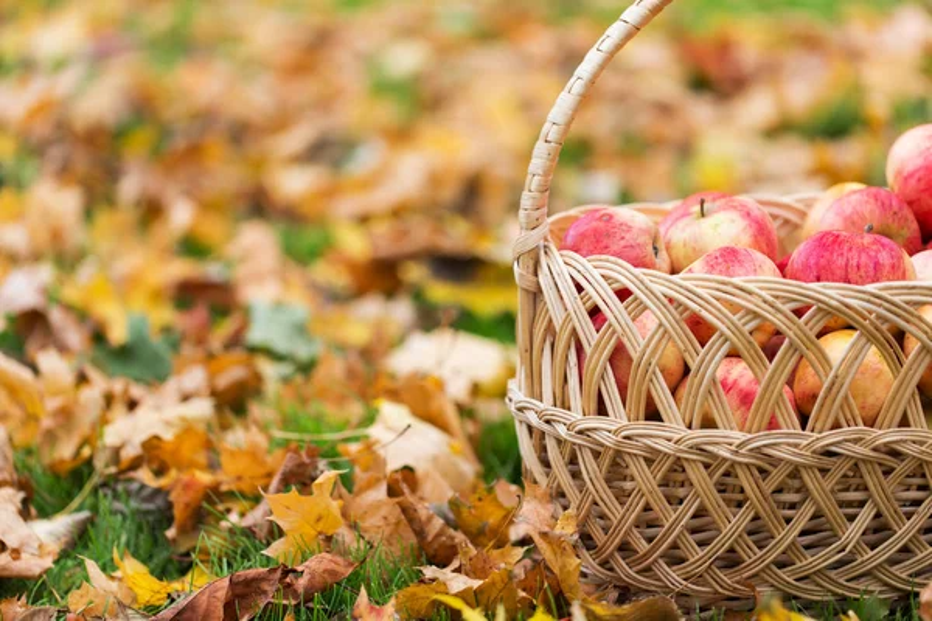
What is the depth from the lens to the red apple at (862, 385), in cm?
212.5
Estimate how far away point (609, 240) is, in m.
2.214
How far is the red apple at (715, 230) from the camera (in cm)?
222.8
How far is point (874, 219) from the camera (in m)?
2.233
